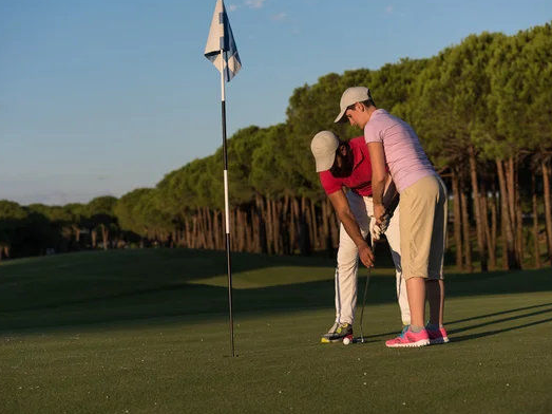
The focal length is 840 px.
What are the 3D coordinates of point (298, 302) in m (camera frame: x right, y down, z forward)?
(0.63, 2.70, 23.76)

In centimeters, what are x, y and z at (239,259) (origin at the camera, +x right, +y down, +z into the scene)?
(-228, 322, 5174)

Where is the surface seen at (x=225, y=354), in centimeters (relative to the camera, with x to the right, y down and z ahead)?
(-49, 144, 819)

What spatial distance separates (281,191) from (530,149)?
37.3 metres

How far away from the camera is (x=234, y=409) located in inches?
200

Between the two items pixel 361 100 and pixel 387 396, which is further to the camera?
pixel 361 100

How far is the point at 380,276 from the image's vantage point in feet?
155

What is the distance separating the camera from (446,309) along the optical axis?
14961mm

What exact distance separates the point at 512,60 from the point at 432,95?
5.27 m

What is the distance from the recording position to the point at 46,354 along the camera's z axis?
9196 millimetres

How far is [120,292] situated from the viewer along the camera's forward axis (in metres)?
30.9

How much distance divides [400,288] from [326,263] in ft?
157

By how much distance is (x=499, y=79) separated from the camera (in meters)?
38.8

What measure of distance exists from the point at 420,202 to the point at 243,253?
159 feet

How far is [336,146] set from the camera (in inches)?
338

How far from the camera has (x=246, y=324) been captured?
13835 mm

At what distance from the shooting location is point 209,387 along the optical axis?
5.97m

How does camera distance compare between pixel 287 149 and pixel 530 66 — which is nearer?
pixel 530 66

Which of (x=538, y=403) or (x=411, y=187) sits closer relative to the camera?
(x=538, y=403)

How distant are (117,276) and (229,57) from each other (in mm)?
33418

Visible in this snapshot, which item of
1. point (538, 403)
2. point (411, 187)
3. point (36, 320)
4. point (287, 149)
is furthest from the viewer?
point (287, 149)

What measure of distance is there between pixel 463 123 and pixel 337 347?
35.8 m

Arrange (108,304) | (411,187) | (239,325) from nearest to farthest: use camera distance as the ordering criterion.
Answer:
(411,187)
(239,325)
(108,304)
